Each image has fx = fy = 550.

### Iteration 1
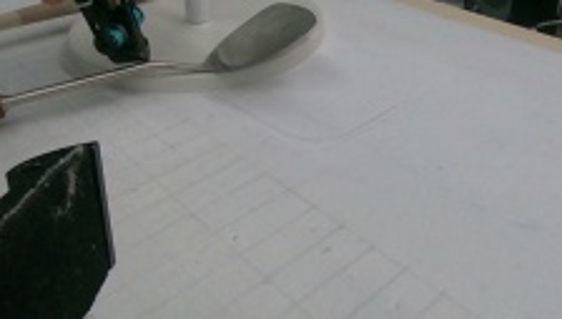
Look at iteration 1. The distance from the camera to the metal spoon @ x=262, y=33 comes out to 39.1 cm.

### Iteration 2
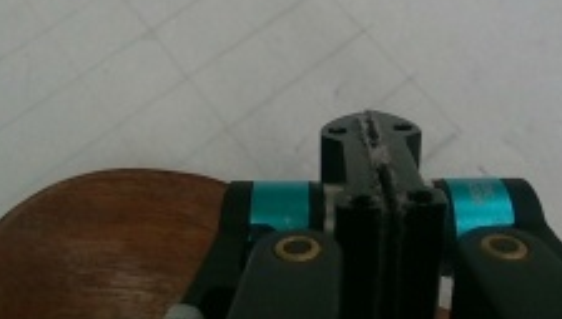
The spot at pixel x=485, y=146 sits 14.1 cm from the camera.

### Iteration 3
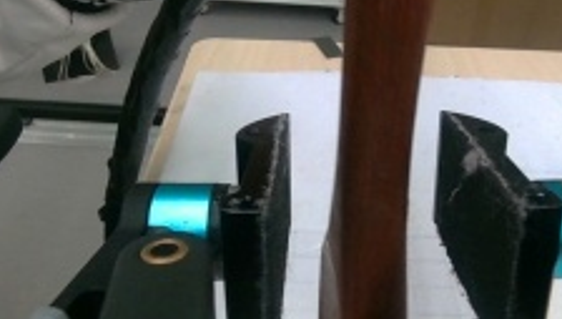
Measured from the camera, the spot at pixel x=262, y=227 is 7.4 cm away.
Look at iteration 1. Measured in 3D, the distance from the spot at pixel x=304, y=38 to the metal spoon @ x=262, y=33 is 3.4 cm.
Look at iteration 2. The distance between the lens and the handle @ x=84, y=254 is 12.6 cm.
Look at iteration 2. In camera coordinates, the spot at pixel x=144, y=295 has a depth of 12.4 cm.
